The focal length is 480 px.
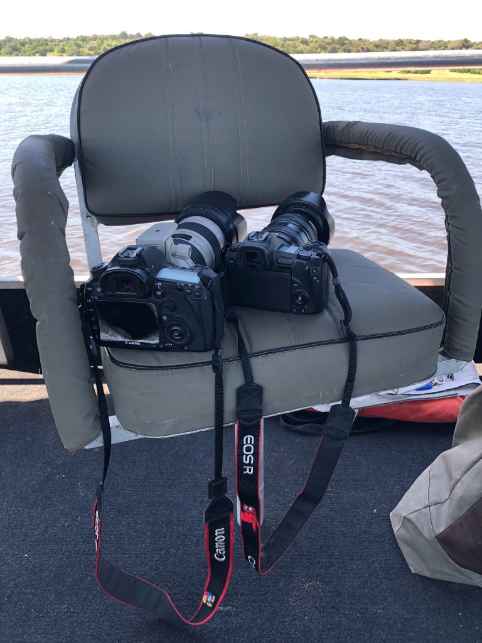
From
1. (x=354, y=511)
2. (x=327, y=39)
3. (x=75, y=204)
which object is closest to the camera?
(x=354, y=511)

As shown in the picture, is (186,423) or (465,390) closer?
(186,423)

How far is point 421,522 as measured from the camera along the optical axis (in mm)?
918

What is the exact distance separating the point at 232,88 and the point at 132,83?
21 cm

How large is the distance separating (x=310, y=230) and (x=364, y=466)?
62cm

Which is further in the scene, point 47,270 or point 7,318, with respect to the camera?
point 7,318

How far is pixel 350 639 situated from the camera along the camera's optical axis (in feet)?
2.71

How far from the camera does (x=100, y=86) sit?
99cm

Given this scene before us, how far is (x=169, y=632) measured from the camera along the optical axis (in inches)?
33.1

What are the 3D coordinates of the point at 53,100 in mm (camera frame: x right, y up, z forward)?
(-1058, 1246, 2732)

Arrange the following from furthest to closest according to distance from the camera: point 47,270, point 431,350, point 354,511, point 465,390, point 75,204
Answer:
point 75,204, point 465,390, point 354,511, point 431,350, point 47,270

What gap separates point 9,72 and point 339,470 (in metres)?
1.25

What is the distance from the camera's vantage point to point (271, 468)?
47.6 inches

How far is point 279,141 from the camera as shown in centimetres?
110

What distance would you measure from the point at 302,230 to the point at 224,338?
0.98ft

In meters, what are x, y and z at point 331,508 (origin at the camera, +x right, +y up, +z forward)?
(0.20, -0.42, 1.09)

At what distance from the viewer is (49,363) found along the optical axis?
695mm

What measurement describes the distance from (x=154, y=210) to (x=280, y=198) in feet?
0.99

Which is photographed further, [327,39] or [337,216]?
[337,216]

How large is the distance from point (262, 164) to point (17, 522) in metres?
0.97

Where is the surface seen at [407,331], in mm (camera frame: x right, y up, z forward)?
(270, -17, 785)

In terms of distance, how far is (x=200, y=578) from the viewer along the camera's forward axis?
94 cm

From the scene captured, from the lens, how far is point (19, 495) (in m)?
1.14
